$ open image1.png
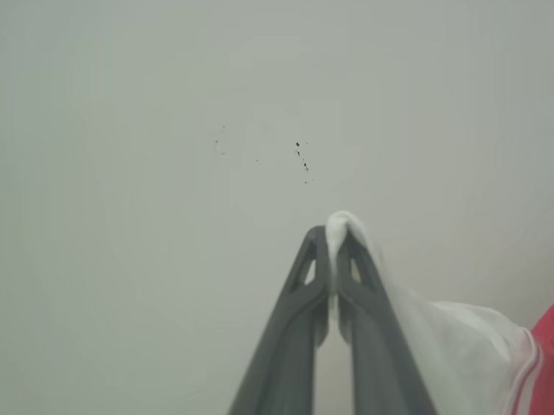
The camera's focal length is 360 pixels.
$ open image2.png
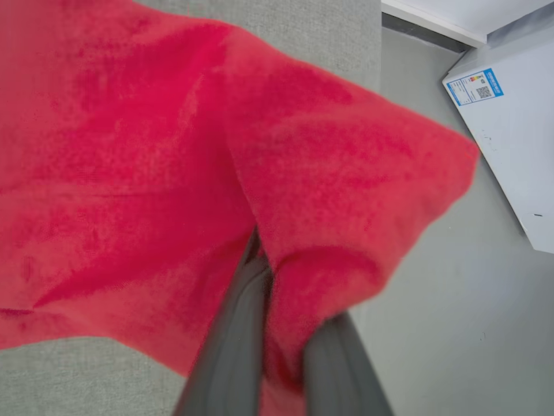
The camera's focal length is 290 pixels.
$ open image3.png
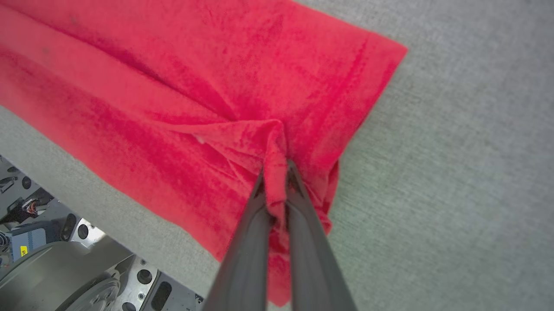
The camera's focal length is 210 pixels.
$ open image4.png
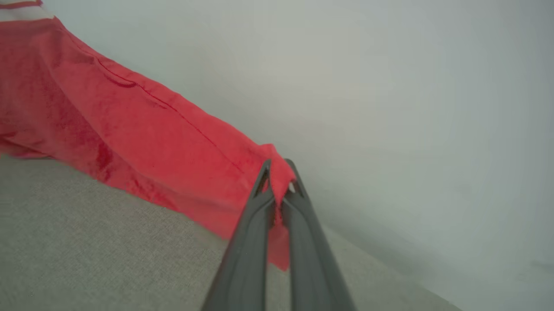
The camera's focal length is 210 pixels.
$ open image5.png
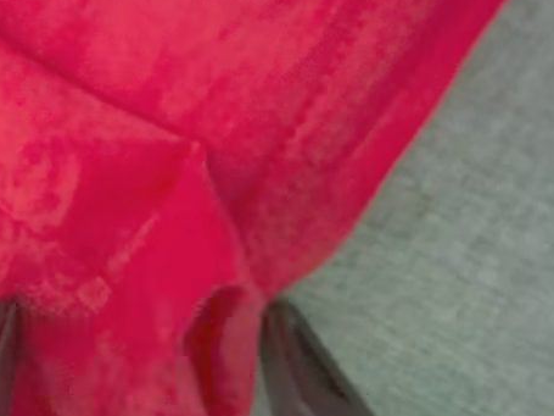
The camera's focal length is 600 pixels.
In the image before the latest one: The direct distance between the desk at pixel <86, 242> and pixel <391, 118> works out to thirty-nine centimetres.
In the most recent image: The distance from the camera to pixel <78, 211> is nine centimetres.
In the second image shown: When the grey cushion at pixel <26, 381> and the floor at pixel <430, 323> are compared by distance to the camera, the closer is the grey cushion.
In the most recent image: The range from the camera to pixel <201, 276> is nine centimetres.
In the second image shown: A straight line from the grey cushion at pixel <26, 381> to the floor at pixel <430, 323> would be eighty-four centimetres long.
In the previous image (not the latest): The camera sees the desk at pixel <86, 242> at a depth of twenty centimetres.
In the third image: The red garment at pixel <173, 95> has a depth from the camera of eleven centimetres.
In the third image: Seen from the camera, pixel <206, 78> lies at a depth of eleven centimetres.
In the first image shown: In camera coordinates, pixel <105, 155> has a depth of forty-eight centimetres.
